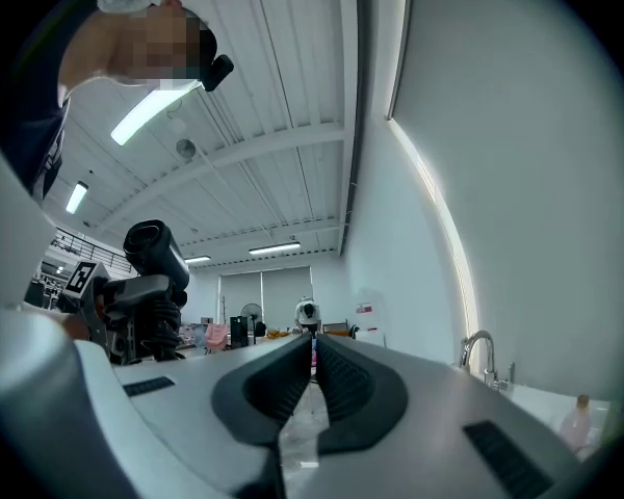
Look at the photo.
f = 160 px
which is nearer, the surface at (436, 335) or the surface at (186, 346)
Tell me briefly. Answer: The surface at (436, 335) is closer.
What's the range from the camera to the surface at (260, 303)? Tell me briefly. Answer: Depth: 4.29 meters.
what is distance of the surface at (263, 276) to the camera
Tell me briefly. Answer: The surface at (263, 276) sits about 4.58 meters away.
Let me know the depth of the surface at (328, 194). Tell me briefly. Answer: Somewhere near 2.58 meters.
